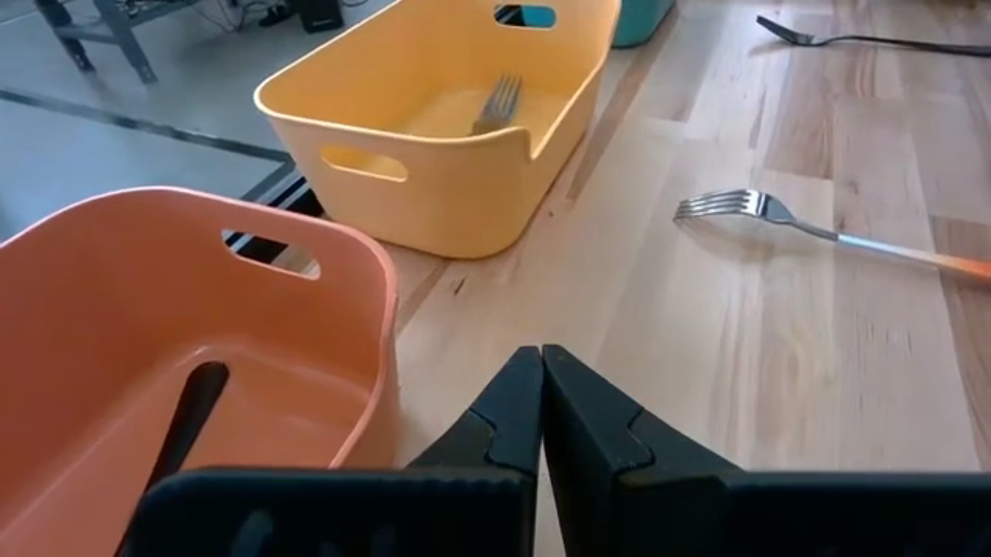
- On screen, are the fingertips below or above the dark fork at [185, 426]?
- above
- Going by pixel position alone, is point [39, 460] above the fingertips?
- no
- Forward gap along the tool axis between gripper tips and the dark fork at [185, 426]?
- 74 millimeters
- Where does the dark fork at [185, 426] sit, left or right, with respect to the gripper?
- left
